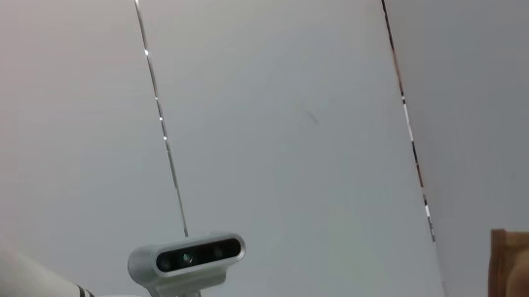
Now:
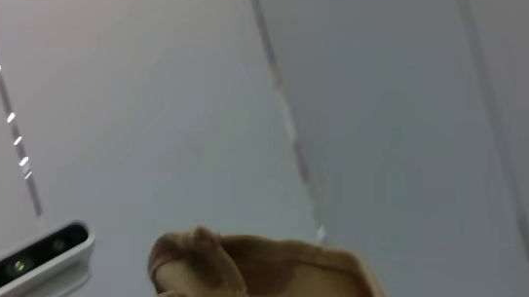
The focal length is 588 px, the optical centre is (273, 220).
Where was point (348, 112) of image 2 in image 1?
[484, 77]
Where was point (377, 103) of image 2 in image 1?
[518, 68]
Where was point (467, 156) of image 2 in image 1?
out of view
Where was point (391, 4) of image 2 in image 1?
out of view
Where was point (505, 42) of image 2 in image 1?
out of view
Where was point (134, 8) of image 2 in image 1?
out of view
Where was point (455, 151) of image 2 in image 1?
out of view
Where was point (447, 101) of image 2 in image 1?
out of view
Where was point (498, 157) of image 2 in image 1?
out of view
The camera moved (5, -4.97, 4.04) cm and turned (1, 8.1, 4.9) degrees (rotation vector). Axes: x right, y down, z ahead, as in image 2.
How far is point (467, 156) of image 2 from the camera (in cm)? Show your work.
Same point in image 1: out of view, so can't triangulate
Depth by eye ≈ 61.5 cm
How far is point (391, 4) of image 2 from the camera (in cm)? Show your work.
Same point in image 1: out of view, so can't triangulate
Depth by eye ≈ 65.1 cm
